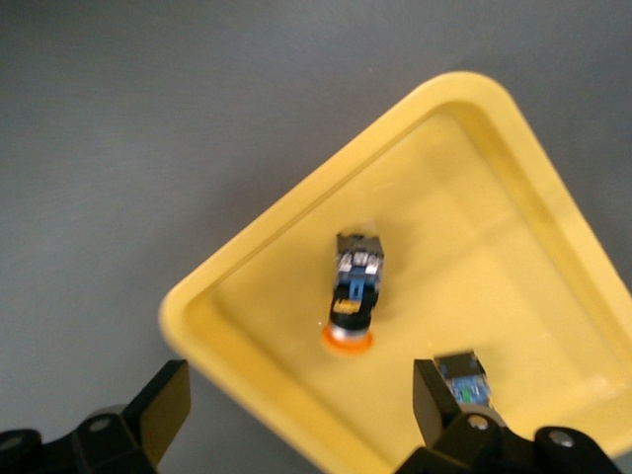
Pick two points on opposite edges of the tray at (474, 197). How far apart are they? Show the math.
Real size ≈ 27.0 cm
Edge pixels: (299, 450), (583, 219)
Apparent size = √((583 - 299)² + (450 - 219)²) = 366 px
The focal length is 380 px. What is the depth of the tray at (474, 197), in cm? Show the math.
Distance = focal length × real size / apparent size = 380 × 27.0 / 366 = 28.0 cm
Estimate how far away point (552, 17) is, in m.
0.215
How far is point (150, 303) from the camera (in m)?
0.296
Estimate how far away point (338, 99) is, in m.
0.235
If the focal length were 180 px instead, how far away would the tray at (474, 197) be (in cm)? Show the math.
Distance = focal length × real size / apparent size = 180 × 27.0 / 366 = 13.3 cm
